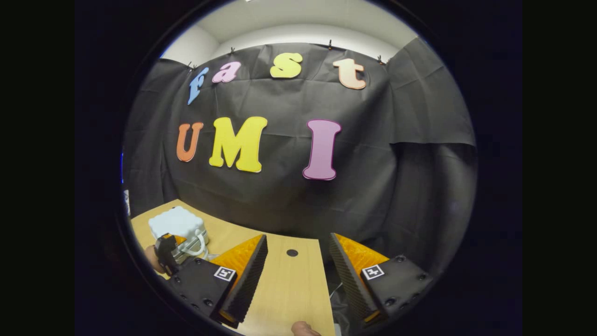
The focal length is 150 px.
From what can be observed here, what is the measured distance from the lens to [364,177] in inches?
28.35

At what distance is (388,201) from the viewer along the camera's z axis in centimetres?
72.4

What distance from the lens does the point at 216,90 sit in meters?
0.740

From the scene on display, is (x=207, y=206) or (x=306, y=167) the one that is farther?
(x=207, y=206)

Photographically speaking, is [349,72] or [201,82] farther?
[201,82]

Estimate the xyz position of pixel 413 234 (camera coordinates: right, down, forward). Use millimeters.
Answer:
(575, 371, 499)

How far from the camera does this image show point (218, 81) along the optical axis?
2.373ft

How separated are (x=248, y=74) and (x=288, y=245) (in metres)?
1.188

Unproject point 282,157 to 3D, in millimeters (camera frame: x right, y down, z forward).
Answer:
(-89, -65, 686)

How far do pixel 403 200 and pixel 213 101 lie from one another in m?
1.368

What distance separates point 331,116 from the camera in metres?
0.681

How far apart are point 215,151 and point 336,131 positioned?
68.6 centimetres

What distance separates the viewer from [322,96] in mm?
689

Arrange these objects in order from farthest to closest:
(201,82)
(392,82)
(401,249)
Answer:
(201,82) → (392,82) → (401,249)

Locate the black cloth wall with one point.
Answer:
(289, 196)

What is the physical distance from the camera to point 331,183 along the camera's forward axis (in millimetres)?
707

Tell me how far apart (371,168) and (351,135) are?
0.226 meters

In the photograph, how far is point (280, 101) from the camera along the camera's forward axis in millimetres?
698
